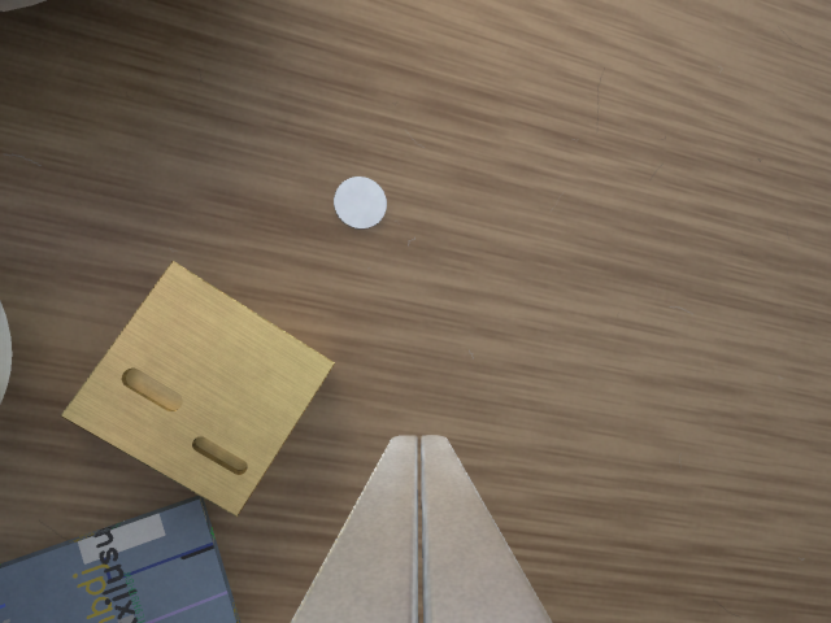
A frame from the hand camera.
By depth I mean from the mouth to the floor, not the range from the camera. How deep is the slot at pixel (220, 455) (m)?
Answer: 0.012
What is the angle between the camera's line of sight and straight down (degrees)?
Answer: 14
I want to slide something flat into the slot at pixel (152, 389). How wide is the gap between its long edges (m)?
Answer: 0.008
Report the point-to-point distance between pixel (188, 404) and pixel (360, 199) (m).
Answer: 0.117
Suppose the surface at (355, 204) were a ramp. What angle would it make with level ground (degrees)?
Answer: 0
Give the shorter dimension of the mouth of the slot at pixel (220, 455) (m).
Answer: 0.006
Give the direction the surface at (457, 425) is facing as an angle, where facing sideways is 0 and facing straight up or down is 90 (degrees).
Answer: 90
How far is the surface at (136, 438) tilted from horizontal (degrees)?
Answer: 0
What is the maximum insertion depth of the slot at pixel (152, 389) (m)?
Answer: 0.007
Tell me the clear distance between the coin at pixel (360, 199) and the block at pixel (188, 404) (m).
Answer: 0.057
